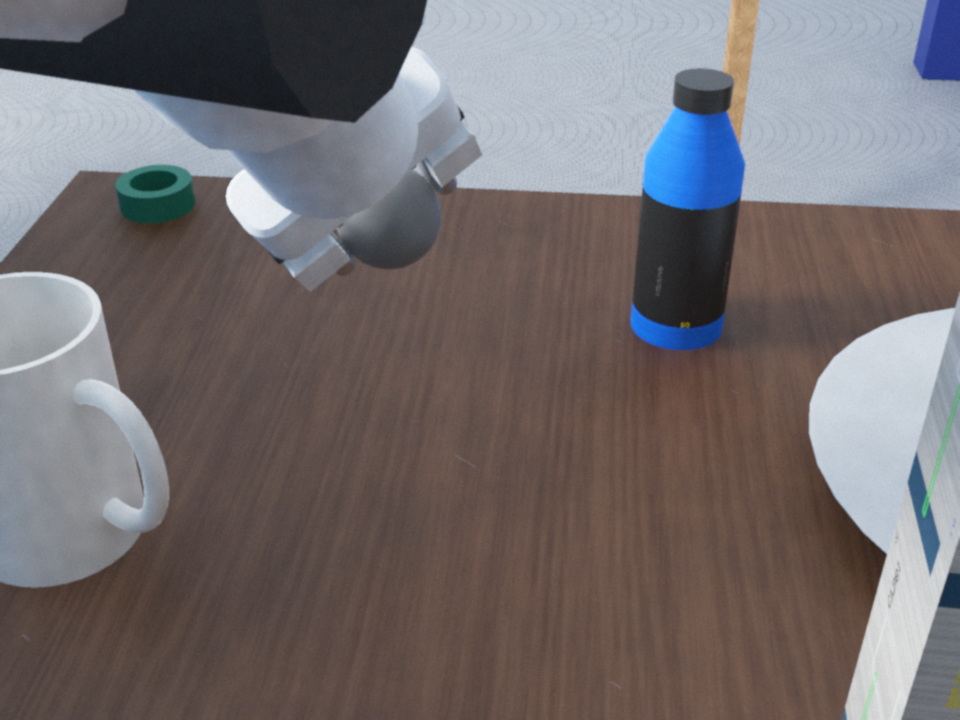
Less than 34 inches between the lens and the mug at pixel (67, 438)? Yes.
Roughly how far is the ball at pixel (395, 225) from the bottle at pixel (688, 216) in the actual scene, in inches? 8.5 inches.
How far does the ball at pixel (395, 225) lie from the point of view of this shot, in inches? 17.9 inches.
Checking: how far is the spot at pixel (511, 305) from my camera right now, in inches? 27.6 inches.
Which one is closer up, the bottle at pixel (688, 216) or the spot at pixel (860, 517)? The spot at pixel (860, 517).
what is distance between the spot at pixel (376, 379) and the mug at pixel (67, 438)
Report lengths in inches. 7.8 inches.
